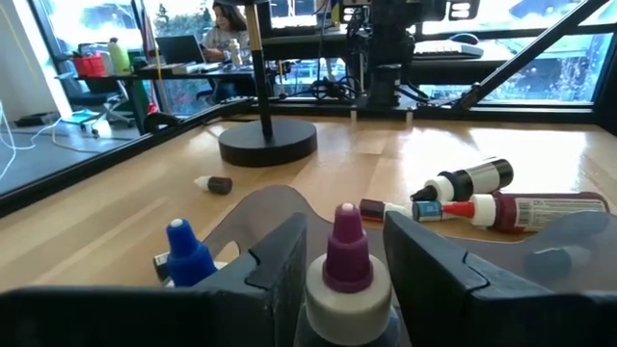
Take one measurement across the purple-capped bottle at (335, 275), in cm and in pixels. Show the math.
True size ≈ 2.4 cm
Edges: (307, 275), (388, 275)
Size in the image = 388 - 307 = 81 px
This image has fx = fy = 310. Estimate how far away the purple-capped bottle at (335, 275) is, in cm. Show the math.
Distance from the camera = focal length × true size / size in the image = 310 × 2.4 / 81 = 9.2 cm
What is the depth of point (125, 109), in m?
4.040
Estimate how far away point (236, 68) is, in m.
2.060
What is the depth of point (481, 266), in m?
0.068
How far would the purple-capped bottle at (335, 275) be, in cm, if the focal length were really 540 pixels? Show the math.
Distance from the camera = focal length × true size / size in the image = 540 × 2.4 / 81 = 16.0 cm
